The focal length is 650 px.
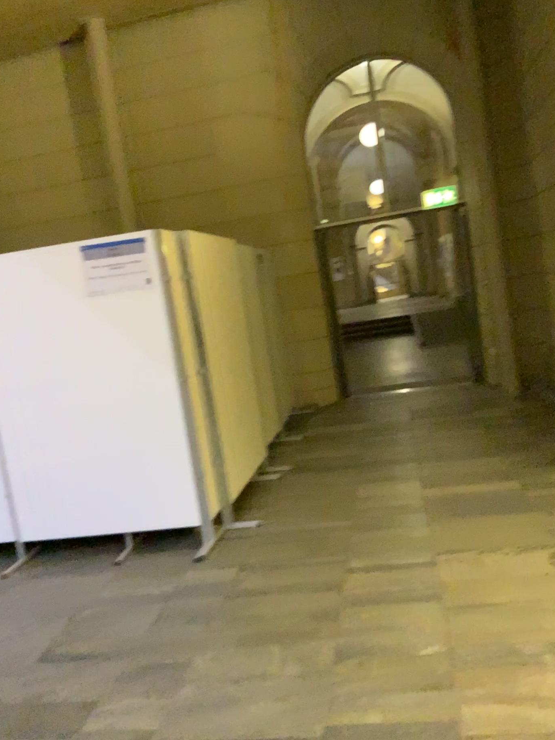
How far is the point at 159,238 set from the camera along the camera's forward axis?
152 inches

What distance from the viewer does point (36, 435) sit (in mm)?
4034

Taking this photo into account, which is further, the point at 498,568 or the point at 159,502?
the point at 159,502

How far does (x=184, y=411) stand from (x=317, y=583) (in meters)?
1.30

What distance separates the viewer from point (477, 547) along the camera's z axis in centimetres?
334

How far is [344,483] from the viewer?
15.4 ft

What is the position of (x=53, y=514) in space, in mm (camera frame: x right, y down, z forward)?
(-1415, 912, 4100)

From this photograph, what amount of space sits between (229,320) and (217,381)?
0.57 metres

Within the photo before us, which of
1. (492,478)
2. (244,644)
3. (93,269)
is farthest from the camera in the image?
(492,478)

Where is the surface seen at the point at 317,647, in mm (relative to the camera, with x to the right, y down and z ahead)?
(162, 1134, 2667)

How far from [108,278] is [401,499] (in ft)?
7.55

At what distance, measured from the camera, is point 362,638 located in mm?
2676

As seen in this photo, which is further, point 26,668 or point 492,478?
point 492,478

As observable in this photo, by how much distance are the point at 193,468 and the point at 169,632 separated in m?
1.13

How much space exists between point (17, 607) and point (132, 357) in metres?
1.49

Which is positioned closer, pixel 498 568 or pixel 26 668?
pixel 26 668

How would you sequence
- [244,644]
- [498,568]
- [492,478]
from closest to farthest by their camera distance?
[244,644]
[498,568]
[492,478]

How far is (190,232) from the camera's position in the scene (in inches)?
171

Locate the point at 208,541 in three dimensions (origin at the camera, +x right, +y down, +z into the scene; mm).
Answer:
(-415, 1025, 3885)

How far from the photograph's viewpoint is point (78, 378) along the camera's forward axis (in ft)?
12.9

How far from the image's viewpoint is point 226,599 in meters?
3.21

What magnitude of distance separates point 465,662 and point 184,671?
1111mm

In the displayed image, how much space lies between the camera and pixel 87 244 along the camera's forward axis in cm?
376
